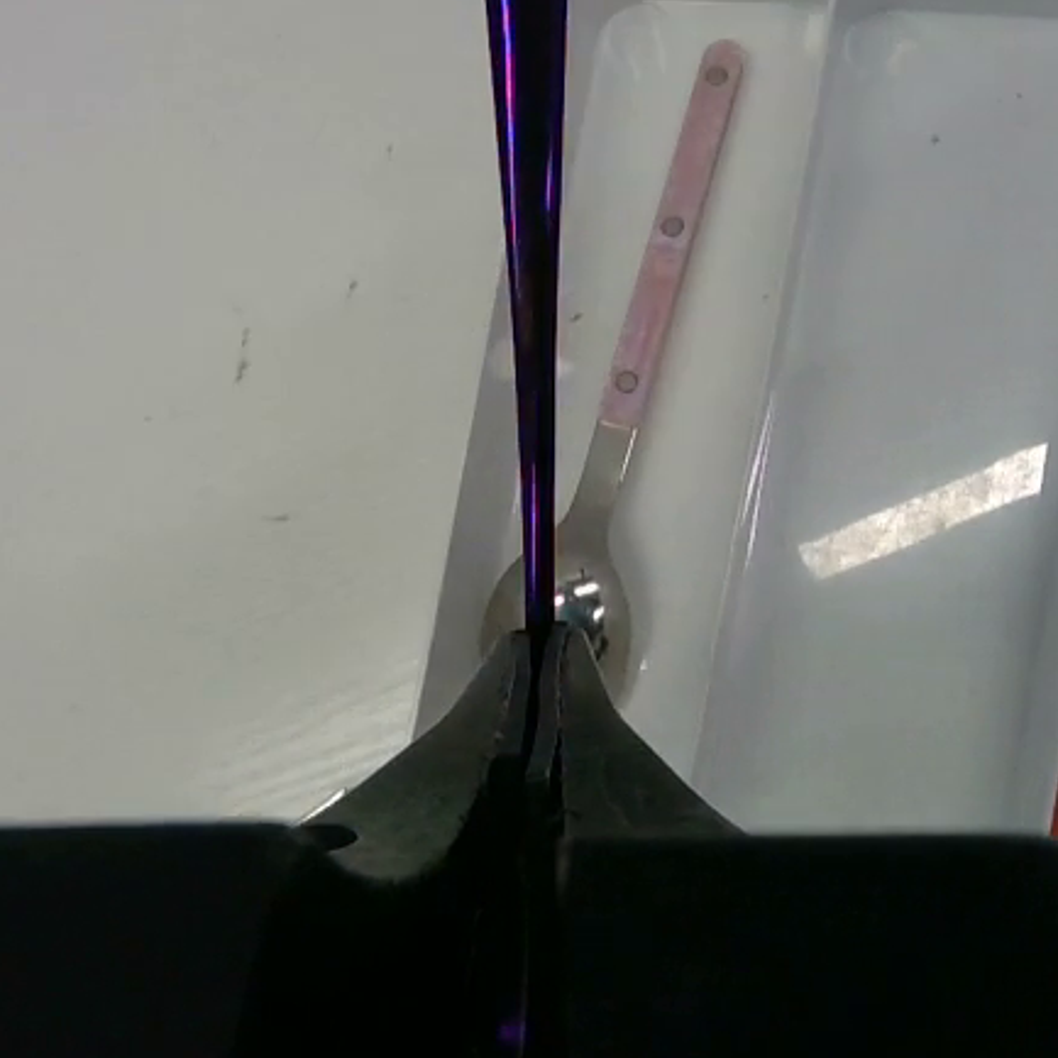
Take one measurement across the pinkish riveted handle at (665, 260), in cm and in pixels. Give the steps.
Physical size ≈ 11.8 cm
Edges: (618, 424), (728, 41)
Apparent size = √((728 - 618)² + (424 - 41)²) = 398 px
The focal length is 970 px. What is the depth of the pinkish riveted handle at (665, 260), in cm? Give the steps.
Distance = focal length × physical size / apparent size = 970 × 11.8 / 398 = 28.8 cm
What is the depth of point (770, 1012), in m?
0.030
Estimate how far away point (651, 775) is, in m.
0.091
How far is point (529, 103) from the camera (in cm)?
12.7
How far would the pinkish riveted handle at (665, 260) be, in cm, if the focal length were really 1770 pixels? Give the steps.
Distance = focal length × physical size / apparent size = 1770 × 11.8 / 398 = 52.5 cm
